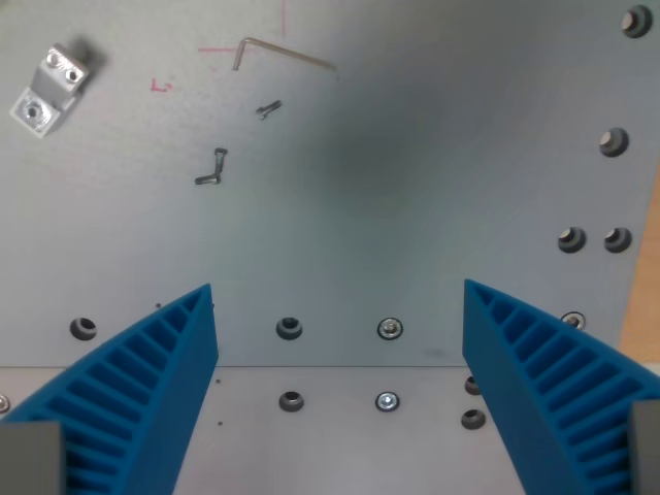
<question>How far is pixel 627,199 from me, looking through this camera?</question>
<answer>The depth of pixel 627,199 is 0.40 m.</answer>
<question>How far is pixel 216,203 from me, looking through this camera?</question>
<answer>The depth of pixel 216,203 is 0.40 m.</answer>
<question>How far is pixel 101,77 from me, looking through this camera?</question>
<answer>The depth of pixel 101,77 is 0.37 m.</answer>
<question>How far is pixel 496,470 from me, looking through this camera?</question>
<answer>The depth of pixel 496,470 is 0.48 m.</answer>
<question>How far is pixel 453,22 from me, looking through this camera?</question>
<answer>The depth of pixel 453,22 is 0.36 m.</answer>
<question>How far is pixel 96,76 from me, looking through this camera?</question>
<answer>The depth of pixel 96,76 is 0.37 m.</answer>
